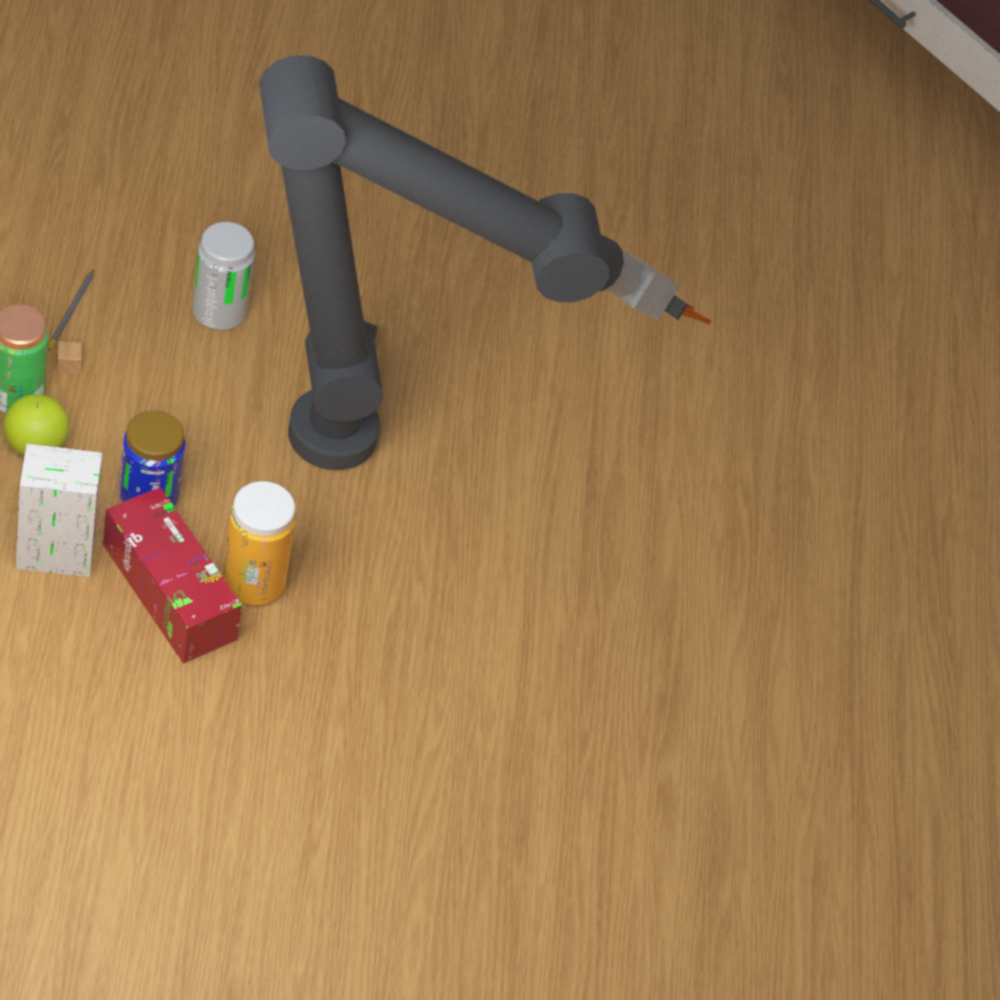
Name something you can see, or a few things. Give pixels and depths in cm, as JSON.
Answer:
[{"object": "jar", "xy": [152, 456], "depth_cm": 369.2}]

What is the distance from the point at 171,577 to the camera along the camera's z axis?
11.959 feet

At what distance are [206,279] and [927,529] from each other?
0.94m

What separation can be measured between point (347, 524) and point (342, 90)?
73.2cm

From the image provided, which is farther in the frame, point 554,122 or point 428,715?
point 554,122

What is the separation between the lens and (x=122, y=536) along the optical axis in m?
3.68

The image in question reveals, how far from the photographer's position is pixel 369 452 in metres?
3.87

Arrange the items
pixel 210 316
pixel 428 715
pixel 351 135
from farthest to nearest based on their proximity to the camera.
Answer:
pixel 210 316 → pixel 428 715 → pixel 351 135

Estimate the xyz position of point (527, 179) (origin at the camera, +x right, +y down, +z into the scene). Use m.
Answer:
(0.036, -0.425, 4.218)

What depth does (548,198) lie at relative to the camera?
11.764 ft

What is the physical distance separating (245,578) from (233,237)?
466mm

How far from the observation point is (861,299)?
4174 mm

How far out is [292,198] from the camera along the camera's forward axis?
3519 mm

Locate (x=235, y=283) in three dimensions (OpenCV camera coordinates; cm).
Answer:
(-32.5, -26.6, 390.8)

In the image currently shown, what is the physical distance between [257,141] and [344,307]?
1.959ft

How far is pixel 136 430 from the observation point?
12.158ft

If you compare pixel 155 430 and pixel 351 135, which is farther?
pixel 155 430

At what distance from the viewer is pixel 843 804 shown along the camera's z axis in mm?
3678
